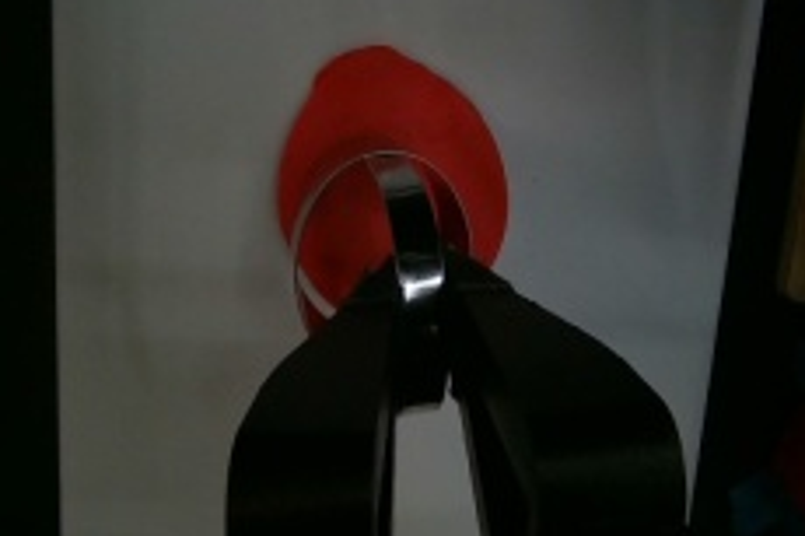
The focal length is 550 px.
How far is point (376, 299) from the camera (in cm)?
11.3
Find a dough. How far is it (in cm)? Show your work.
Position in the image: (372, 124)
Endpoints: (278, 207), (489, 132)
Apparent span = sqrt((489 - 278)**2 + (207 - 132)**2) = 224 px
Actual span ~ 9.2 cm
Distance = focal length * actual span / apparent span = 550 * 9.2 / 224 = 22.6 cm
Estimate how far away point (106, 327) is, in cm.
22.3
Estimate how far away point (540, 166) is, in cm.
24.4
